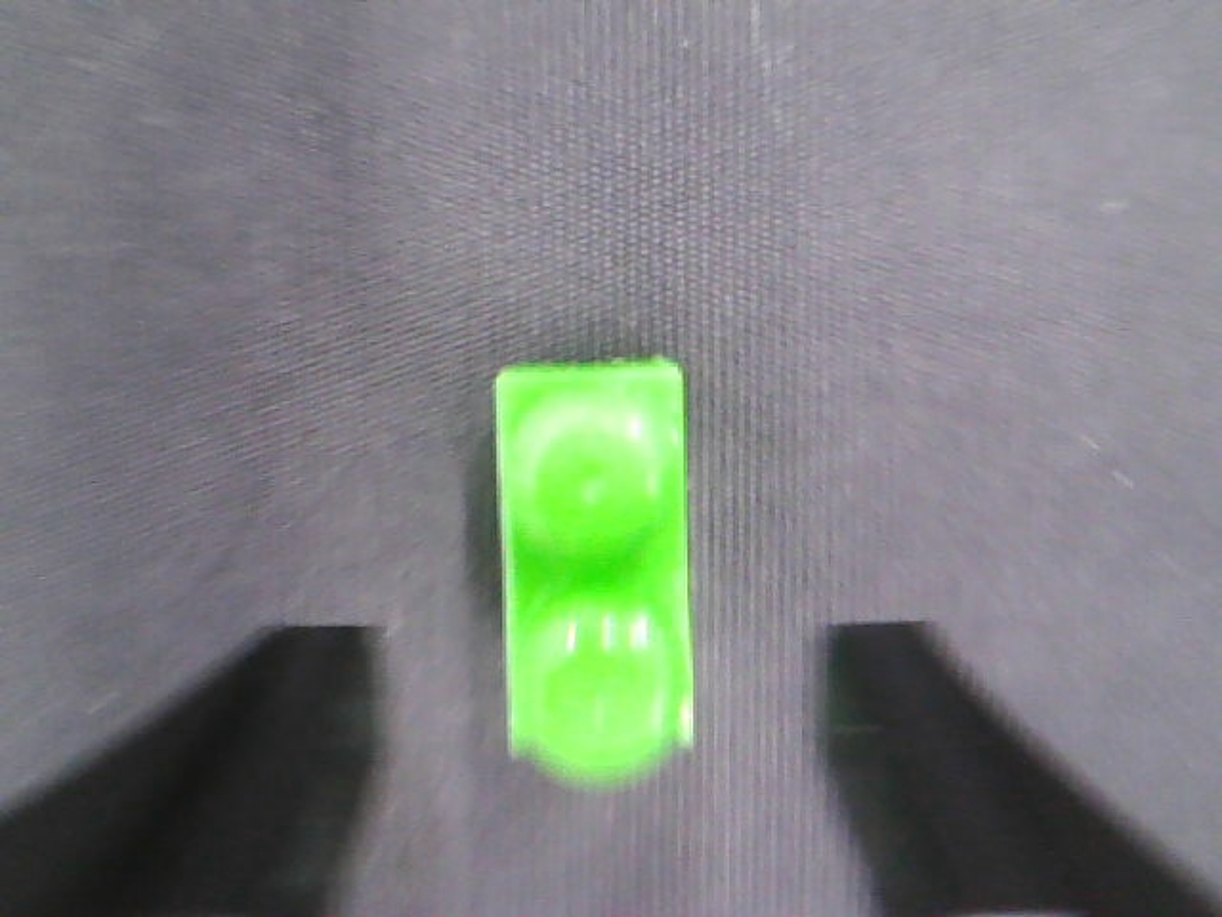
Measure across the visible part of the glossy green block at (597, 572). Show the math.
Physical size: about 2.9 cm
Endpoints: (505, 576), (686, 570)
Size in the image = sqrt((686 - 505)^2 + (576 - 570)^2) = 181 px
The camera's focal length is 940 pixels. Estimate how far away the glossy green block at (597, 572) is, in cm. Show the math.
Depth = focal length * physical size / size in the image = 940 * 2.9 / 181 = 15.1 cm
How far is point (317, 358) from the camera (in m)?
0.179
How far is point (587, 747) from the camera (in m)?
0.143
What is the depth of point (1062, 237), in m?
0.171
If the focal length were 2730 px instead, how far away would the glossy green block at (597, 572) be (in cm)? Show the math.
Depth = focal length * physical size / size in the image = 2730 * 2.9 / 181 = 43.7 cm
